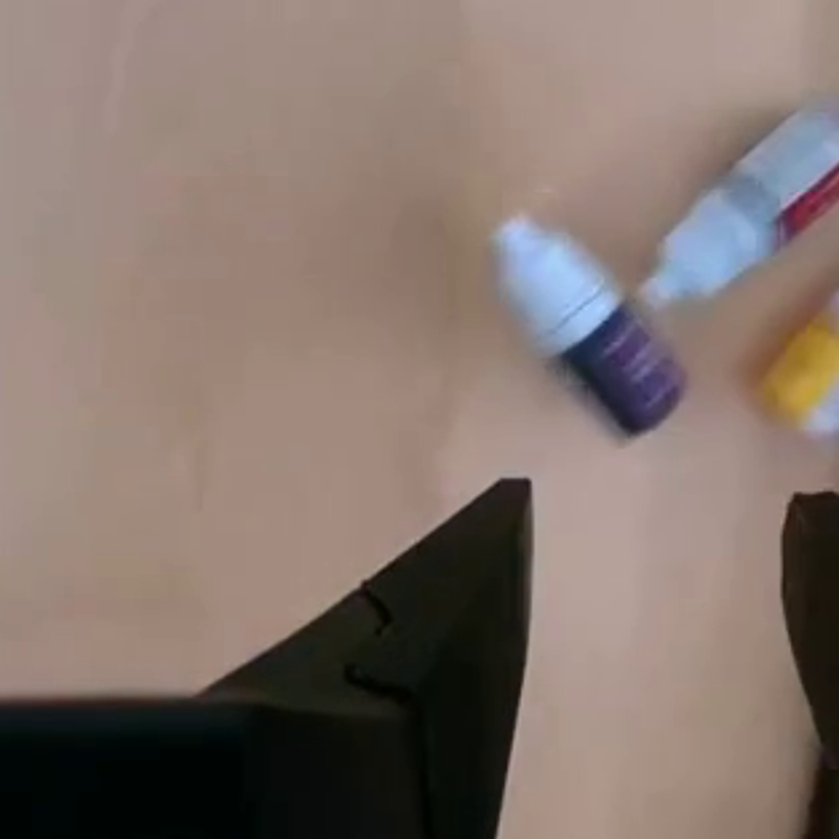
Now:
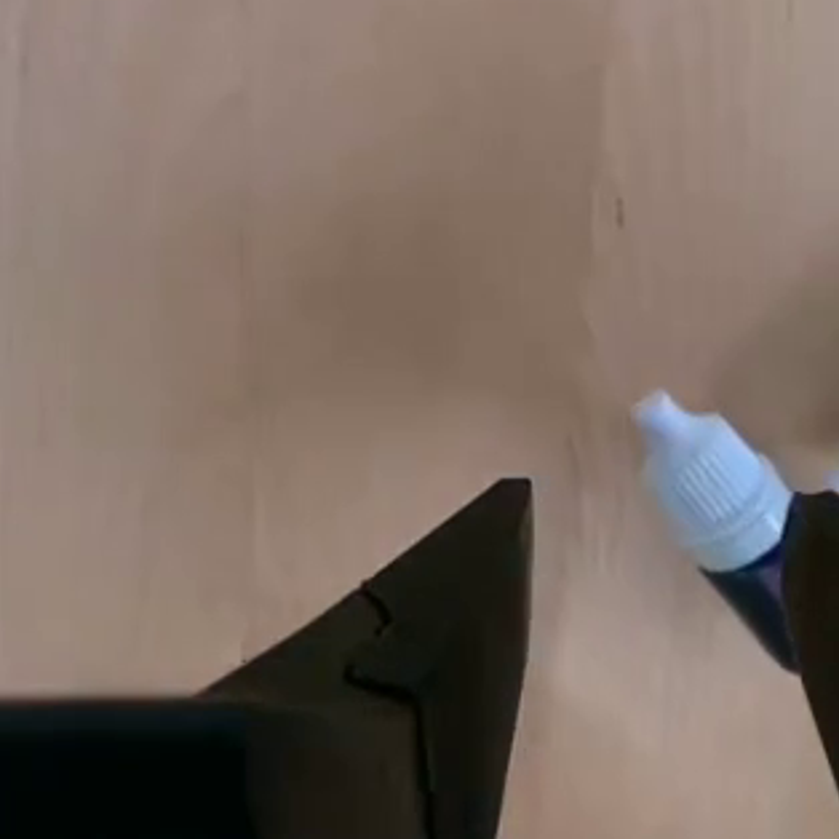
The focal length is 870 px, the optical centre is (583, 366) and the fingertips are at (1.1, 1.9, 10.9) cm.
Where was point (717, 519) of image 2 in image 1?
[560, 308]
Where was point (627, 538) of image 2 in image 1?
[497, 342]
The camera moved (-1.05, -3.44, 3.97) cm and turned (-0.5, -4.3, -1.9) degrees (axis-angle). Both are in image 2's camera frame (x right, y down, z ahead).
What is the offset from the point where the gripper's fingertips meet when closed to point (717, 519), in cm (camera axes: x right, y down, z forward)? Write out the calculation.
Match in image 1: (560, 308)
Lens distortion: small
With the camera's turn undone = (560, 308) rotated by (0.5, 4.3, 1.9) degrees = (627, 301)
Shift in y = 301 − 519 = -218 px
Pixels from centre = 301 − 366 = -65 px
Depth = (focal length × move down − pixels from centre × move ahead) ÷ shift = (870 × (-3.44) − (-65) × 3.97) ÷ (-218) = (-2992.8 − (-258.05)) ÷ (-218) = -2734.75 ÷ (-218) = 12.5 cm
Right of the camera = (x − centre x) × depth ÷ focal length = (717 − 583) × 12.5 ÷ 870 = 1.9 cm
Down from the camera = (y − centre y) × depth ÷ focal length = (519 − 366) × 12.5 ÷ 870 = 2.2 cm
Offset = (right, down, depth) − fingertips = (1.9, 2.2, 12.5) − (1.1, 1.9, 10.9) = (0.8, 0.3, 1.6) cm
Between the fingers? maybe
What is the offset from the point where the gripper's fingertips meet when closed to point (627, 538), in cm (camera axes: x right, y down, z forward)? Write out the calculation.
Match in image 1: (497, 342)
Lens distortion: small
With the camera's turn undone = (497, 342) rotated by (0.5, 4.3, 1.9) degrees = (564, 333)
Shift in y = 333 − 538 = -205 px
Pixels from centre = 333 − 366 = -33 px
Depth = (focal length × move down − pixels from centre × move ahead) ÷ shift = (870 × (-3.44) − (-33) × 3.97) ÷ (-205) = (-2992.8 − (-131.01)) ÷ (-205) = -2861.79 ÷ (-205) = 14.0 cm
Right of the camera = (x − centre x) × depth ÷ focal length = (627 − 583) × 14.0 ÷ 870 = 0.7 cm
Down from the camera = (y − centre y) × depth ÷ focal length = (538 − 366) × 14.0 ÷ 870 = 2.8 cm
Offset = (right, down, depth) − fingertips = (0.7, 2.8, 14.0) − (1.1, 1.9, 10.9) = (-0.4, 0.9, 3.1) cm
Between the fingers? no
